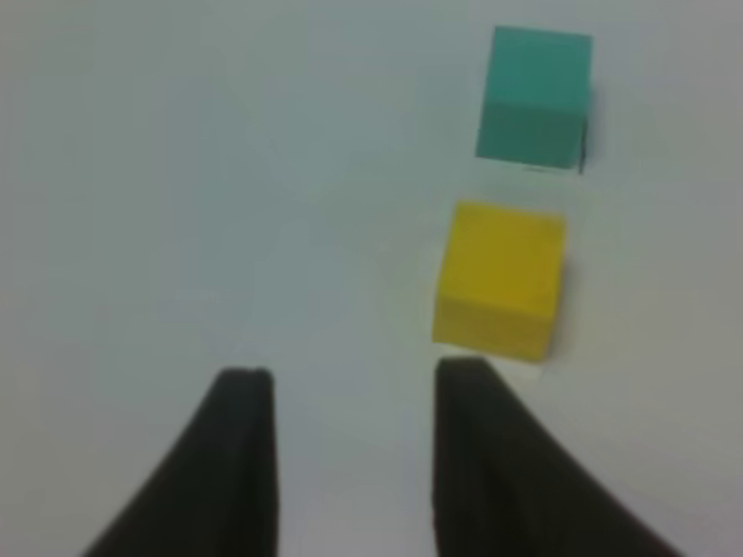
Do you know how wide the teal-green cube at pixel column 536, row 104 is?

about 40 mm

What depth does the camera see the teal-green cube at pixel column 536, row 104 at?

about 401 mm

